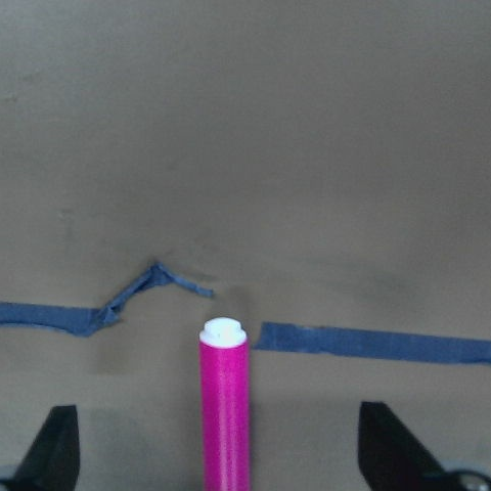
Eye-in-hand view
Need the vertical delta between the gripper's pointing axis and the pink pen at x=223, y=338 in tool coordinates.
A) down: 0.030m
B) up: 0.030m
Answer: B
